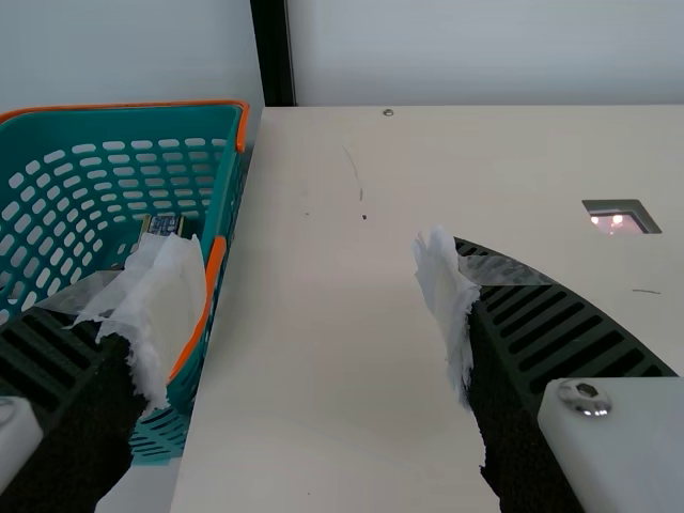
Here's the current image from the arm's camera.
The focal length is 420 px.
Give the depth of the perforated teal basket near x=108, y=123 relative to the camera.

0.496 meters

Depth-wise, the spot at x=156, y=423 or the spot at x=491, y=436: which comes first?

the spot at x=491, y=436

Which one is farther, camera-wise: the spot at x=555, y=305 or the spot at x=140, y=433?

the spot at x=140, y=433

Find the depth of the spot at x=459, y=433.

0.283 meters

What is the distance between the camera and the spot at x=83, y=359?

0.082 meters

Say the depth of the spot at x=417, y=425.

0.286 meters

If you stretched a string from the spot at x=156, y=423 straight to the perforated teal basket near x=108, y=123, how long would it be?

0.376 meters

